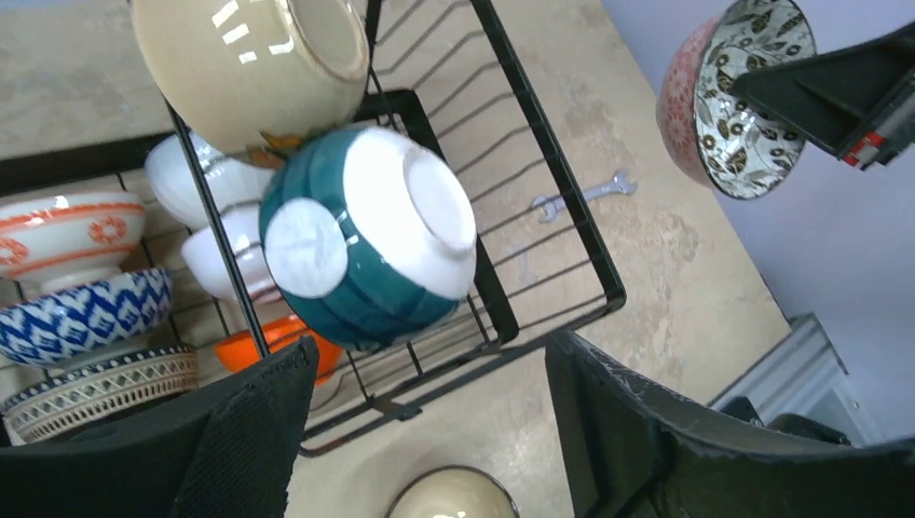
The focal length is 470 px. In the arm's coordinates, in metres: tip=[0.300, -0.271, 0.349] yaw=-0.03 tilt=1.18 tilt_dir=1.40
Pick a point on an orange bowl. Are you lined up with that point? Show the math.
Orange bowl: pixel (236, 350)
Where the gripper would land, going straight down: (342, 392)
Offset right in the image: about -0.086 m
Offset up in the image: about 0.023 m
Image right, in the arm's axes = (cos(yaw), sin(yaw)) = (cos(-0.03), sin(-0.03)) = (1.000, -0.030)
Image up, in the arm's axes = (-sin(yaw), cos(yaw)) = (0.030, 1.000)
Move = offset right * image right + offset up * image up = -0.086 * (1.000, -0.030) + 0.023 * (0.030, 1.000) = (-0.085, 0.026) m
New position = tip + move = (0.300, -0.271) + (-0.085, 0.026) = (0.215, -0.245) m
Length of the move = sqrt((-0.085)^2 + 0.026^2) = 0.089 m
Lined up (within 0.02 m)? 0.089 >= 0.02, so no
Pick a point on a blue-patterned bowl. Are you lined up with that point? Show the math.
Blue-patterned bowl: pixel (65, 324)
Where the gripper would land, going straight down: (342, 392)
Offset right in the image: about -0.187 m
Offset up in the image: about 0.033 m
Image right, in the arm's axes = (cos(yaw), sin(yaw)) = (cos(-0.03), sin(-0.03)) = (1.000, -0.030)
Image up, in the arm's axes = (-sin(yaw), cos(yaw)) = (0.030, 1.000)
Move = offset right * image right + offset up * image up = -0.187 * (1.000, -0.030) + 0.033 * (0.030, 1.000) = (-0.186, 0.039) m
New position = tip + move = (0.300, -0.271) + (-0.186, 0.039) = (0.114, -0.232) m
Length of the move = sqrt((-0.186)^2 + 0.039^2) = 0.190 m
Lined up (within 0.02 m)? 0.190 >= 0.02, so no
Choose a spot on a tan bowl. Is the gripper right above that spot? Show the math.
Tan bowl: pixel (258, 64)
Where the gripper would land, going straight down: (342, 392)
Offset right in the image: about -0.073 m
Offset up in the image: about 0.123 m
Image right, in the arm's axes = (cos(yaw), sin(yaw)) = (cos(-0.03), sin(-0.03)) = (1.000, -0.030)
Image up, in the arm's axes = (-sin(yaw), cos(yaw)) = (0.030, 1.000)
Move = offset right * image right + offset up * image up = -0.073 * (1.000, -0.030) + 0.123 * (0.030, 1.000) = (-0.069, 0.125) m
New position = tip + move = (0.300, -0.271) + (-0.069, 0.125) = (0.231, -0.146) m
Length of the move = sqrt((-0.069)^2 + 0.125^2) = 0.143 m
Lined up (within 0.02 m)? 0.143 >= 0.02, so no
